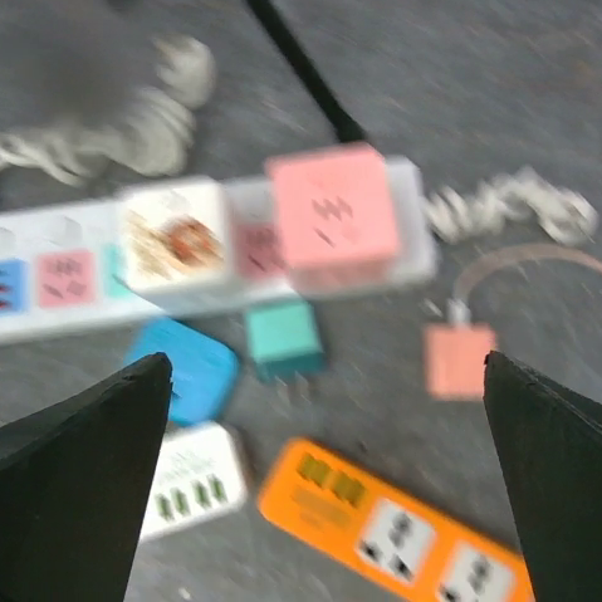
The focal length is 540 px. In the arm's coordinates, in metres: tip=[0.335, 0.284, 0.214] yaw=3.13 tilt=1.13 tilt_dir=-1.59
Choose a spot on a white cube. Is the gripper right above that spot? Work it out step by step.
White cube: pixel (176, 221)
Where the gripper would land: (329, 407)
Gap right in the picture ≈ -0.077 m
Gap up in the picture ≈ 0.088 m
Picture right, in the arm's axes = (cos(yaw), sin(yaw)) = (cos(3.13), sin(3.13)) = (-1.000, 0.012)
Picture up, in the arm's axes = (-sin(yaw), cos(yaw)) = (-0.012, -1.000)
Move = gap right · picture right + gap up · picture up = -0.077 · (-1.000, 0.012) + 0.088 · (-0.012, -1.000) = (0.076, -0.089) m
Target = tip + move = (0.335, 0.284) + (0.076, -0.089) = (0.411, 0.195) m
Length of the move = √(0.076² + (-0.089)²) = 0.117 m
Lined up (within 0.02 m)? 0.117 ≥ 0.02, so no
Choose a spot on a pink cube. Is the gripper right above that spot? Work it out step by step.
Pink cube: pixel (336, 218)
Where the gripper would land: (329, 407)
Gap right in the picture ≈ 0.004 m
Gap up in the picture ≈ 0.091 m
Picture right, in the arm's axes = (cos(yaw), sin(yaw)) = (cos(3.13), sin(3.13)) = (-1.000, 0.012)
Picture up, in the arm's axes = (-sin(yaw), cos(yaw)) = (-0.012, -1.000)
Move = gap right · picture right + gap up · picture up = 0.004 · (-1.000, 0.012) + 0.091 · (-0.012, -1.000) = (-0.005, -0.091) m
Target = tip + move = (0.335, 0.284) + (-0.005, -0.091) = (0.330, 0.193) m
Length of the move = √((-0.005)² + (-0.091)²) = 0.091 m
Lined up (within 0.02 m)? 0.091 ≥ 0.02, so no
